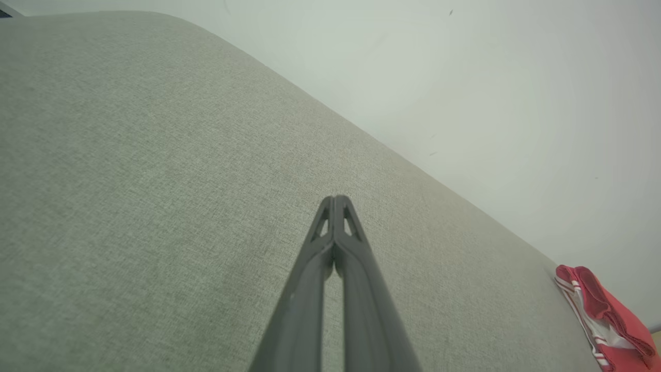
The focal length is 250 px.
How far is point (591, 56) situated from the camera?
0.46m

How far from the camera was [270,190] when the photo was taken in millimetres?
215

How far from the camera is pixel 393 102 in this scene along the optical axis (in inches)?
22.31

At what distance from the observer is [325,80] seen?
0.56 metres

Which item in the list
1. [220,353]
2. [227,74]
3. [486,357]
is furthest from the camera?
[227,74]

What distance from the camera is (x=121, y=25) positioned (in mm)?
279

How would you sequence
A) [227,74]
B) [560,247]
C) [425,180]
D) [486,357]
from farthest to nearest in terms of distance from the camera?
[560,247], [425,180], [227,74], [486,357]

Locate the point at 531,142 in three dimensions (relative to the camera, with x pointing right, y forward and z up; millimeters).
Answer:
(476, 576, 129)

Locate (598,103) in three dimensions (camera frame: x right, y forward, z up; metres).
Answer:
(0.579, 0.505, 0.202)

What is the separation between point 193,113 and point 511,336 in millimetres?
398

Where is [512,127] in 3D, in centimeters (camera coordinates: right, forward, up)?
(41.8, 56.3, 16.0)

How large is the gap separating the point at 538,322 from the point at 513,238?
23.4 cm

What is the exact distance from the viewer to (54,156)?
146mm

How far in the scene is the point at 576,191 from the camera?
63.3 centimetres

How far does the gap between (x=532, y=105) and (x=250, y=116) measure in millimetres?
602

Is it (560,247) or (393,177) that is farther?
(560,247)

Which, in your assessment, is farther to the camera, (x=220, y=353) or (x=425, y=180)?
(x=425, y=180)

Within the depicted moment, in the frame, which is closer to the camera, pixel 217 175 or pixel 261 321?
pixel 261 321

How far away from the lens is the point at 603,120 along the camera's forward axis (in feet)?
1.72

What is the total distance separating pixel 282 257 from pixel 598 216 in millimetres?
927

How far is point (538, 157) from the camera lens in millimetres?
594

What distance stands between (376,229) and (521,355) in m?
0.20

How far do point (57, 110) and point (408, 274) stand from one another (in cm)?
31.0
